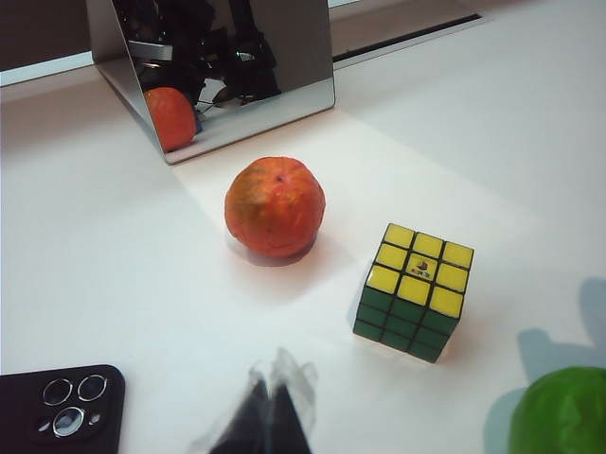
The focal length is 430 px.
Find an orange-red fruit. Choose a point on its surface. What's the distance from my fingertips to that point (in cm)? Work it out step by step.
Where the fingertips would meet: pixel (268, 400), depth ≈ 9.5 cm
Orange-red fruit: pixel (275, 207), depth ≈ 28.9 cm
Forward = object depth - fingertip depth = 28.9 - 9.5 = 19.4 cm
Right of the fingertips ≈ -1.5 cm
Down from the fingertips ≈ -5.2 cm
Distance = √(forward² + right² + down²) = √(19.4² + (-1.5)² + (-5.2)²) = 20.1 cm
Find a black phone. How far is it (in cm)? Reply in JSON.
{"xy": [57, 406], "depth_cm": 24.6}
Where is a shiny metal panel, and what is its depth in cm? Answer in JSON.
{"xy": [284, 57], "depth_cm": 41.8}
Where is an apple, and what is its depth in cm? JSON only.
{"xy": [561, 415], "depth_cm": 22.8}
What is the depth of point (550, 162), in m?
0.434
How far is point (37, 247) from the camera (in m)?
0.331
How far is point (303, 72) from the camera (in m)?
0.437
